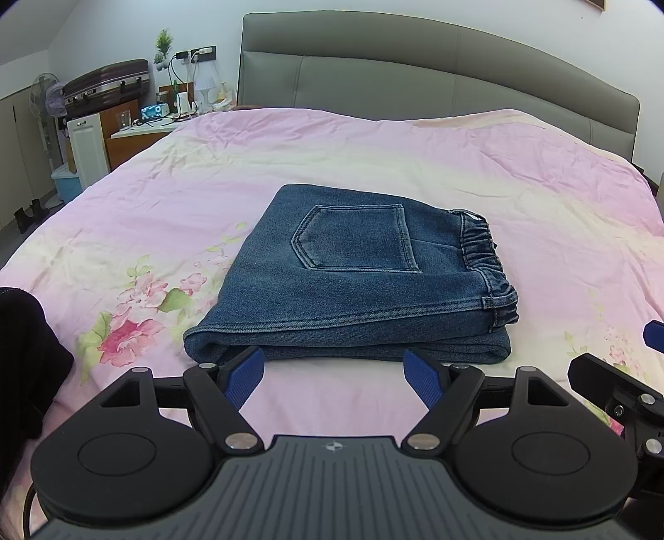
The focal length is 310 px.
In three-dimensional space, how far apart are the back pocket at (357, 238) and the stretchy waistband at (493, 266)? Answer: 17.2 cm
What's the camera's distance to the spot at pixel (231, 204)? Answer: 50.2 cm
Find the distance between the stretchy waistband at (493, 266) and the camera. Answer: 33.8 cm
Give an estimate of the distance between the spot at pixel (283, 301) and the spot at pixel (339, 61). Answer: 121.2 cm
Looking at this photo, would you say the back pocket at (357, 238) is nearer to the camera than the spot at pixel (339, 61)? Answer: yep
